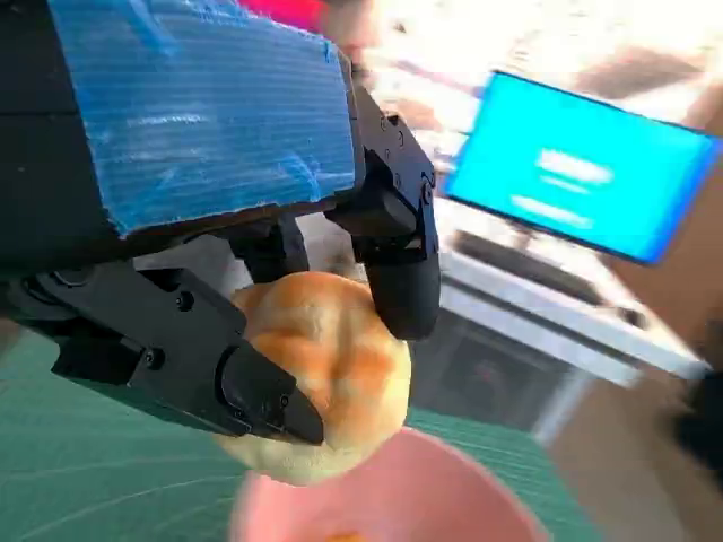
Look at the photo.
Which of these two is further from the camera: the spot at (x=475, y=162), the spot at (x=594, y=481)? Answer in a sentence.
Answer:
The spot at (x=594, y=481) lies farther out.
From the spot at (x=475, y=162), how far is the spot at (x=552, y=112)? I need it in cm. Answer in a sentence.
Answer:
My estimate is 21.3 cm.
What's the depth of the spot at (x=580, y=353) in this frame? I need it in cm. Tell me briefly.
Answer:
102.0 cm or so.
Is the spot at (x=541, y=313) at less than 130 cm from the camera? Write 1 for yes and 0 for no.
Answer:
1
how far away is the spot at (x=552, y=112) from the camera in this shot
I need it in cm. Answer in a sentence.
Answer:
I'd estimate 106.1 cm.
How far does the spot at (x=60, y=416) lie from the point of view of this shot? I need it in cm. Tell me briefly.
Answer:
Estimated at 33.7 cm.
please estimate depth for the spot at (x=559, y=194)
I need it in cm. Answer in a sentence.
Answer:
It's roughly 111.4 cm from the lens.
